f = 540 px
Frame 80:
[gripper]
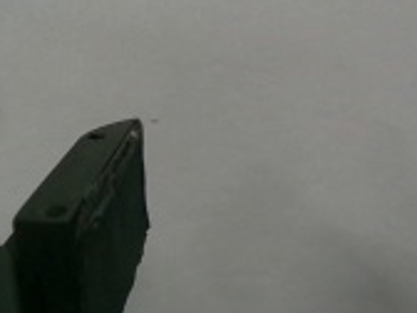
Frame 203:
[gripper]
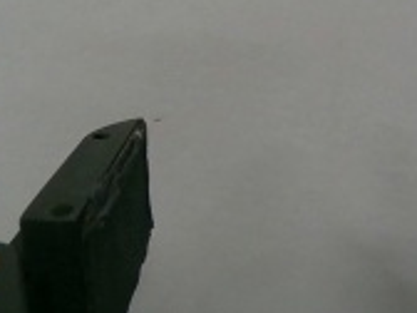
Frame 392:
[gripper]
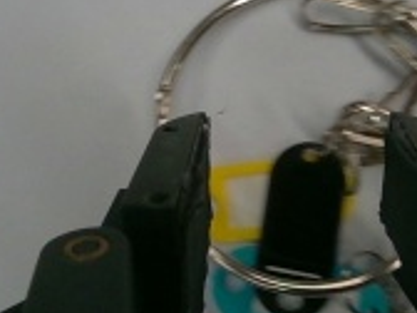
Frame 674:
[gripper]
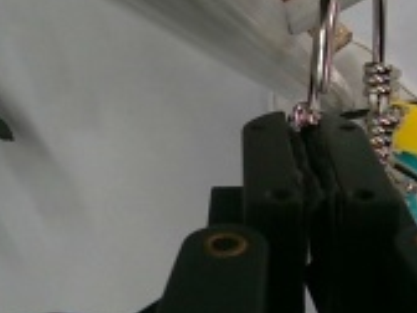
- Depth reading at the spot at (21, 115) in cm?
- In camera coordinates, the spot at (21, 115) has a depth of 31.9 cm.
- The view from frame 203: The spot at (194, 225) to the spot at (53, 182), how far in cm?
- A straight line from the spot at (194, 225) to the spot at (53, 182) would be 5.8 cm long.
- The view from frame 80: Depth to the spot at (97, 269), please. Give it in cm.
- The range from the camera to the spot at (97, 269) is 7.1 cm.
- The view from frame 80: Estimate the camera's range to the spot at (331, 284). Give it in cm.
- Judging by eye, the spot at (331, 284) is 12.3 cm from the camera.
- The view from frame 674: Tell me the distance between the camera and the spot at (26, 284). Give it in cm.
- Relative to the camera, the spot at (26, 284) sits at a depth of 31.5 cm.
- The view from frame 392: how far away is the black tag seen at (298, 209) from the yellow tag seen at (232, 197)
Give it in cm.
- Straight-line distance, the yellow tag seen at (232, 197) to the black tag seen at (298, 209): 2.0 cm.
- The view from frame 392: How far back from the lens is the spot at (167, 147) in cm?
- The photo places the spot at (167, 147) at a depth of 9.1 cm.
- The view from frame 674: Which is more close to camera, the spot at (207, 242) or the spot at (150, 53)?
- For the spot at (207, 242) versus the spot at (150, 53), closer to the camera is the spot at (207, 242).
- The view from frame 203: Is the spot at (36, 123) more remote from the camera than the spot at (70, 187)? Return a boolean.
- true
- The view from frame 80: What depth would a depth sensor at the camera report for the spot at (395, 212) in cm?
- The z-distance from the camera to the spot at (395, 212) is 13.1 cm.
